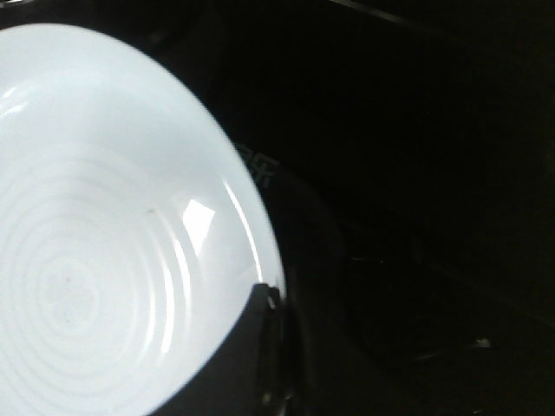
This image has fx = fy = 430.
Depth of the spot at pixel (61,93) from the viewer? I need it in millimeters. Roughly is fine.
Answer: 143
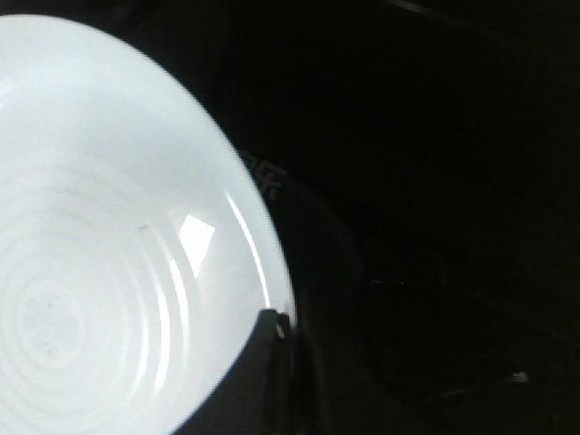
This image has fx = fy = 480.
Depth of the spot at pixel (112,357) from the viewer? I need it in millimeters. Roughly is fine.
Answer: 142
